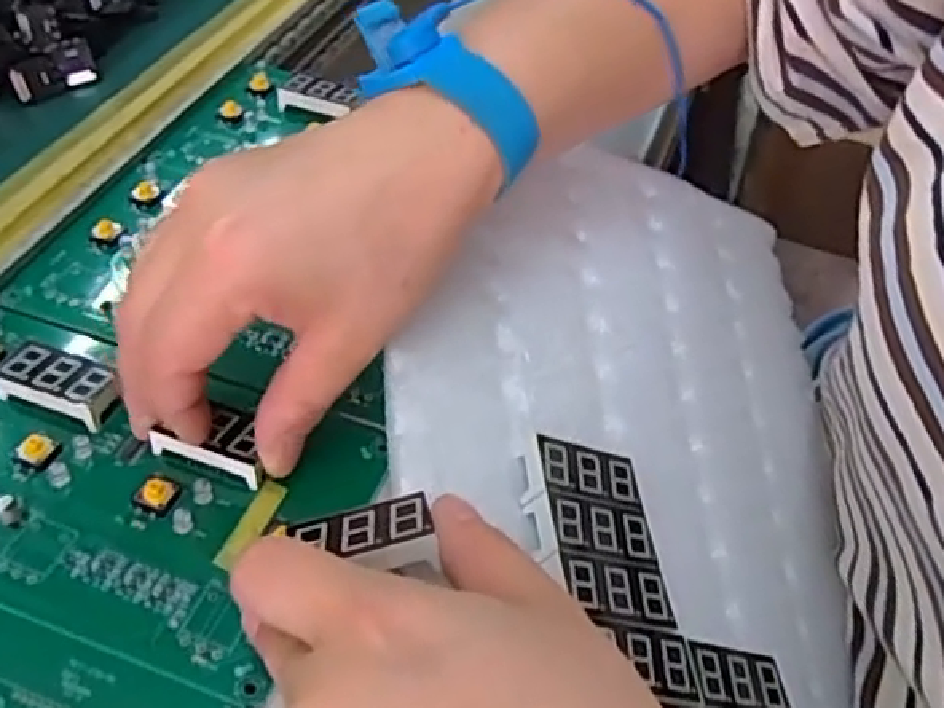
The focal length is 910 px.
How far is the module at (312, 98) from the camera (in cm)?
44.3
